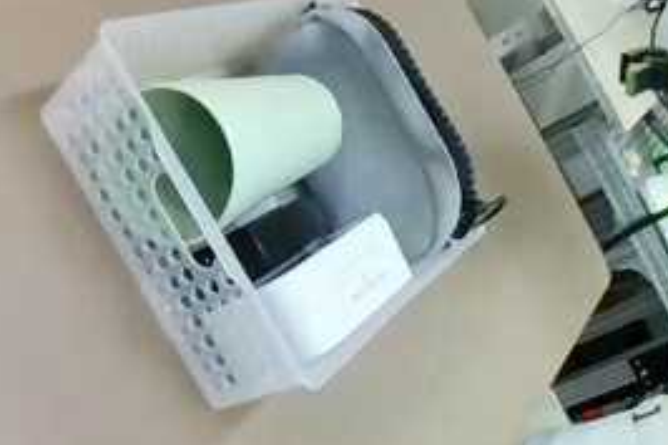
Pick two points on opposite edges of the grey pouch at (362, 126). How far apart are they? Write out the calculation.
True span ≈ 17.9 cm
Edges: (300, 26), (439, 248)
Apparent span = sqrt((439 - 300)^2 + (248 - 26)^2) = 262 px
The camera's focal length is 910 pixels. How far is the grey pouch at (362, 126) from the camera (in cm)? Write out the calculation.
Depth = focal length * true span / apparent span = 910 * 17.9 / 262 = 62.2 cm
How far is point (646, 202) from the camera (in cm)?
181.9
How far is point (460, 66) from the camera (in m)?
0.957
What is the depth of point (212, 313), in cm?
46.6
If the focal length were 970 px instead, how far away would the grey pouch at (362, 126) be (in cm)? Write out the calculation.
Depth = focal length * true span / apparent span = 970 * 17.9 / 262 = 66.3 cm
